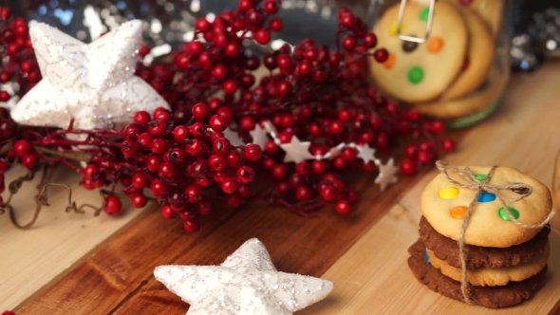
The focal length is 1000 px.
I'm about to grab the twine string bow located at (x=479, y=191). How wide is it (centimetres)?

5.9cm

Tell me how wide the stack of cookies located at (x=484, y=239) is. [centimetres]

6.6cm

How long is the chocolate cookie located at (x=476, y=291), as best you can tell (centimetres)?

6.1cm

